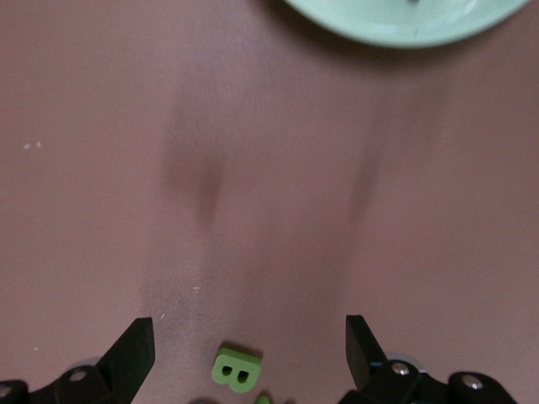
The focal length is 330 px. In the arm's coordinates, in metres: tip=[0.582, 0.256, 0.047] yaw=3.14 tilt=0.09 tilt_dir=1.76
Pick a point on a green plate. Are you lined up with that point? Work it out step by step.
Green plate: at (384, 23)
Spot straight below the gripper: (252, 279)
Error right in the image ≈ 0.074 m
Error up in the image ≈ 0.150 m
Image right, in the arm's axes = (cos(yaw), sin(yaw)) = (cos(3.14), sin(3.14)) = (-1.000, 0.002)
Image up, in the arm's axes = (-sin(yaw), cos(yaw)) = (-0.002, -1.000)
Move = error right × image right + error up × image up = 0.074 × (-1.000, 0.002) + 0.150 × (-0.002, -1.000) = (-0.074, -0.150) m
Target = tip + move = (0.582, 0.256) + (-0.074, -0.150) = (0.508, 0.106) m
Length of the move = √((-0.074)² + (-0.150)²) = 0.167 m
Lined up (within 0.02 m)? 0.167 ≥ 0.02, so no
